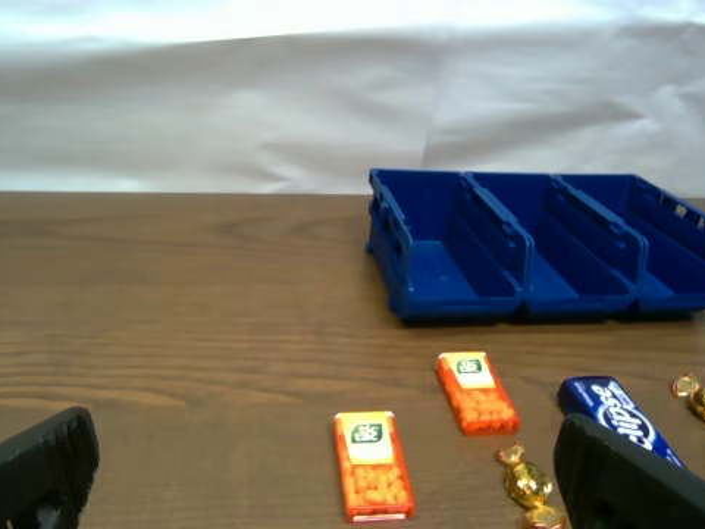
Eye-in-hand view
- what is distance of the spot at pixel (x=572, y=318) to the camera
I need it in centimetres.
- approximately 43.0 centimetres
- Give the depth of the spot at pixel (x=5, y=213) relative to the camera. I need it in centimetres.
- approximately 50.2 centimetres
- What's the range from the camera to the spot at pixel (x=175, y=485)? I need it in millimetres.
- approximately 260 millimetres
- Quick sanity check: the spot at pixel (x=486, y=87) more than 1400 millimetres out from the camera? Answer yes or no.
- no
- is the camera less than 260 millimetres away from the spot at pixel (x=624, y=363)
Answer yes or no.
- no
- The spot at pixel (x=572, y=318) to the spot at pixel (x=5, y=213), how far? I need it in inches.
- approximately 23.4 inches
